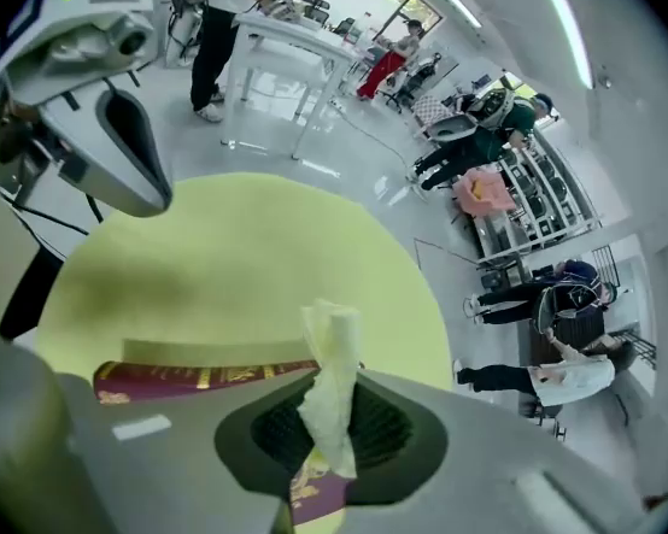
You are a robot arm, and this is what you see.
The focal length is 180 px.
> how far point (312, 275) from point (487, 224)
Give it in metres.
3.82 m
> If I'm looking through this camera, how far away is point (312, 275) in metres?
0.21 m
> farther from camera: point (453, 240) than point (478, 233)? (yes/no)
no
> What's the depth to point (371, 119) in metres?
2.16 m
